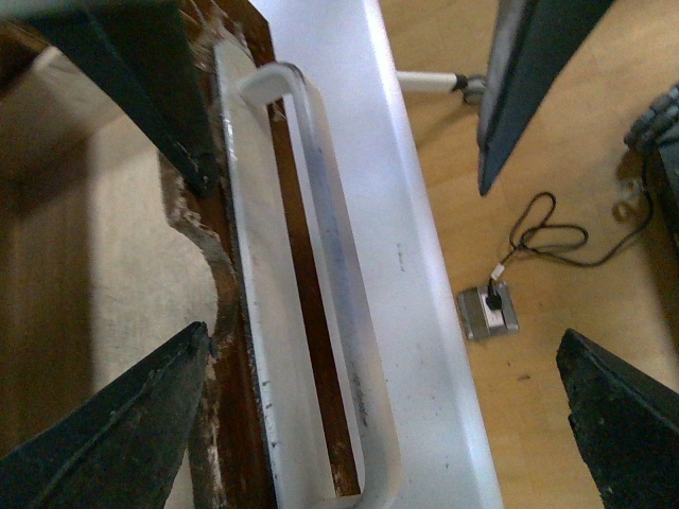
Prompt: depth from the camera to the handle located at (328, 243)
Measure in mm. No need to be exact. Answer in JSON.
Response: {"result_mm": 140}

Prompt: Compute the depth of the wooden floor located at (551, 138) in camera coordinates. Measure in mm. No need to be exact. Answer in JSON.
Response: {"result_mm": 1024}

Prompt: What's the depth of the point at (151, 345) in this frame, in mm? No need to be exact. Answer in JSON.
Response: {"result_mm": 234}

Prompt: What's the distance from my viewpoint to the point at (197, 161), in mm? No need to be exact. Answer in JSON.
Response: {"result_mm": 115}

